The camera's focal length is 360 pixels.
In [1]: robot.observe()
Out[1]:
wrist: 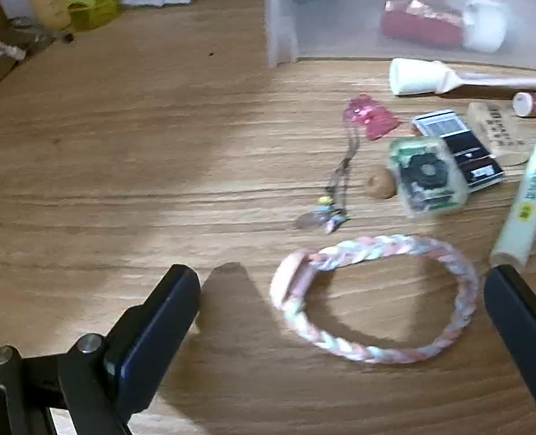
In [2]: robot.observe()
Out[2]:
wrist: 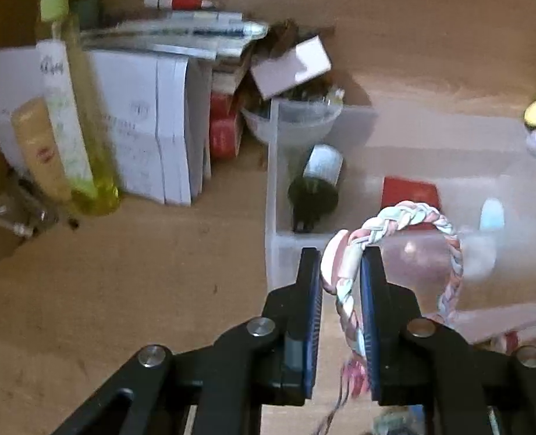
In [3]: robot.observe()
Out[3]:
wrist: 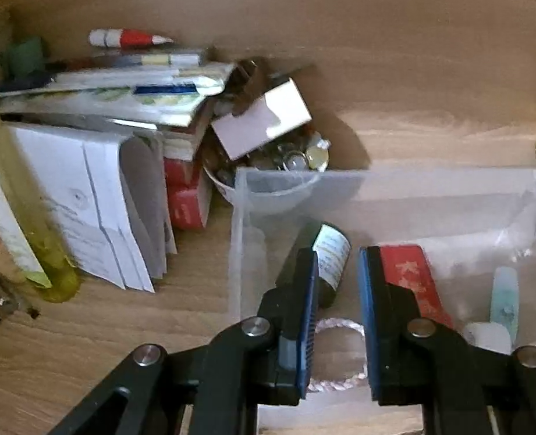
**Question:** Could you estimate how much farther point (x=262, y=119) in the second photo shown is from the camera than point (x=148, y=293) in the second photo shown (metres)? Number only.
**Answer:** 0.079

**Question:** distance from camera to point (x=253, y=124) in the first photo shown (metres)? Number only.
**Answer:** 0.178

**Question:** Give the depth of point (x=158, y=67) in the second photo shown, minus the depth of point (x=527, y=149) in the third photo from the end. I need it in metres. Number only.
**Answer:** 0.091

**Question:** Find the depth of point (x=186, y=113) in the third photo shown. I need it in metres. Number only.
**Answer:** 0.204

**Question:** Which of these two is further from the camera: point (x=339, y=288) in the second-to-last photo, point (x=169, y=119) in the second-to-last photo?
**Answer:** point (x=169, y=119) in the second-to-last photo

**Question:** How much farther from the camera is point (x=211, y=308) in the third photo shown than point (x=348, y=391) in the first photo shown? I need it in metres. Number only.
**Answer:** 0.153

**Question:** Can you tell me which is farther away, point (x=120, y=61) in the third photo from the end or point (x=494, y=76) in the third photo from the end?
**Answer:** point (x=120, y=61) in the third photo from the end

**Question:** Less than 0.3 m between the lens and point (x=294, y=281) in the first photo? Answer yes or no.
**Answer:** Yes

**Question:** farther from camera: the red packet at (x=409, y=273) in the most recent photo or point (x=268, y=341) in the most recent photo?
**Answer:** red packet at (x=409, y=273) in the most recent photo

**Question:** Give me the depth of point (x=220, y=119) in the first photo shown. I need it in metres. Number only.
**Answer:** 0.182

